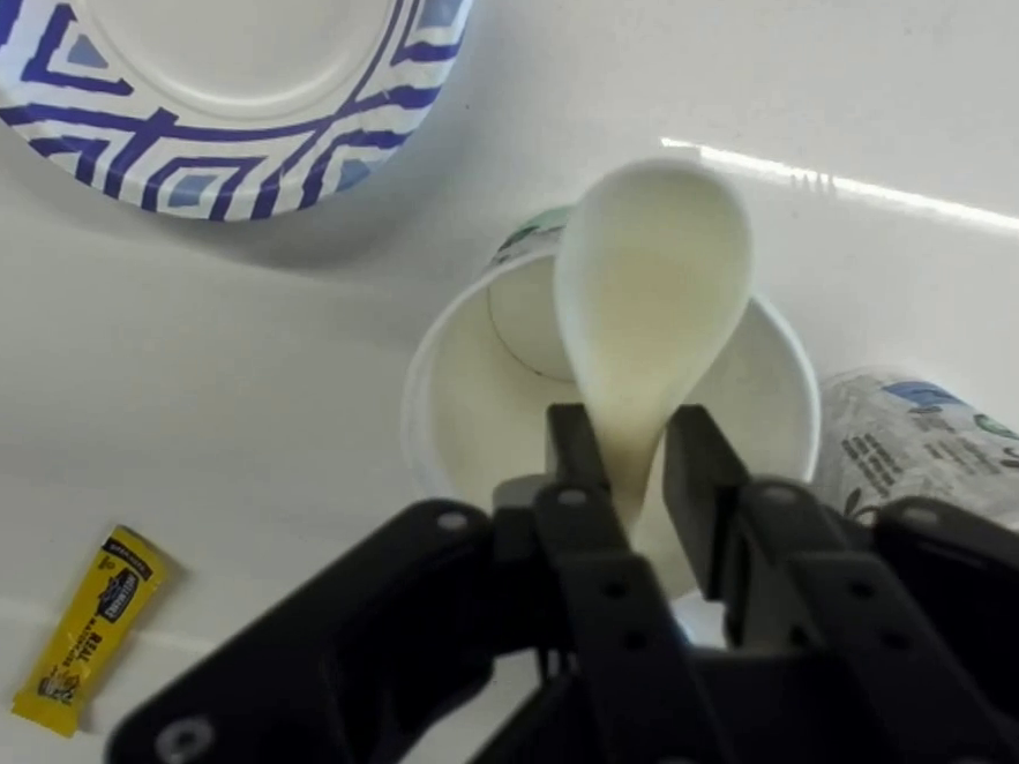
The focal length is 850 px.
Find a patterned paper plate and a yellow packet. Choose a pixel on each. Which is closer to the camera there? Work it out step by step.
Patterned paper plate: pixel (220, 164), depth ~ 24.7 cm
Yellow packet: pixel (91, 630), depth ~ 33.7 cm
Comparison: 24.7 < 33.7
Closer: patterned paper plate
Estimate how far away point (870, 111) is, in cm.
25.8
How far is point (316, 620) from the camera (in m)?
0.098
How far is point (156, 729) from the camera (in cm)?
8.3
